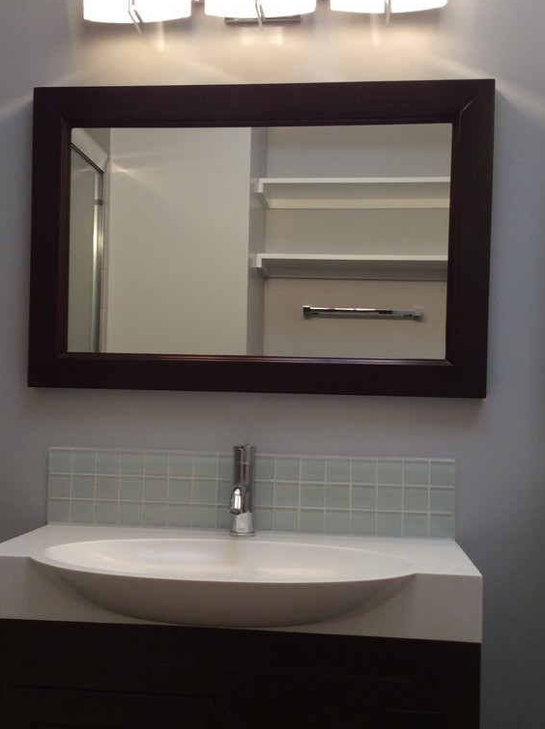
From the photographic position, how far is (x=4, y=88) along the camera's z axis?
1.84 meters

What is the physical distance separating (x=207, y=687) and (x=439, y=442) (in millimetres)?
688

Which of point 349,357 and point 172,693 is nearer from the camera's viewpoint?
point 172,693

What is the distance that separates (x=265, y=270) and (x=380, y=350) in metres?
0.28

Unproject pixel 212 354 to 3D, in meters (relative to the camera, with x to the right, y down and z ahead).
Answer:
(-0.13, -0.02, 1.76)

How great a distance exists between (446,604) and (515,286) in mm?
695

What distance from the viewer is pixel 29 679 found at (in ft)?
4.58

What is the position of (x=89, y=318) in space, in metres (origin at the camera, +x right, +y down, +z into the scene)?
(-0.39, -0.10, 1.80)

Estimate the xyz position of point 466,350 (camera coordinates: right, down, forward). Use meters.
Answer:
(0.39, -0.03, 1.69)

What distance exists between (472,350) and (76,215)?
0.87 m

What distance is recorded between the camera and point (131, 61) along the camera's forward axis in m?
1.82

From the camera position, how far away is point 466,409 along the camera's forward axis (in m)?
1.73

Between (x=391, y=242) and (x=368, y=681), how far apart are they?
84cm

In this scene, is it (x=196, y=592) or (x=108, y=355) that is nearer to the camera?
(x=196, y=592)

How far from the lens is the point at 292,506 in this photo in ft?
5.75

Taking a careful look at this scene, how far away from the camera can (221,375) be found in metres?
1.75

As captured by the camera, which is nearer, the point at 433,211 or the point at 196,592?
the point at 196,592

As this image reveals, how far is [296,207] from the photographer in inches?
68.0

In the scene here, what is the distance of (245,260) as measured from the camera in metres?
1.74

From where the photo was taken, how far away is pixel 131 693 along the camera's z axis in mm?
1381

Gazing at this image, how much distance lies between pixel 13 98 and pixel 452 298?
1.04m
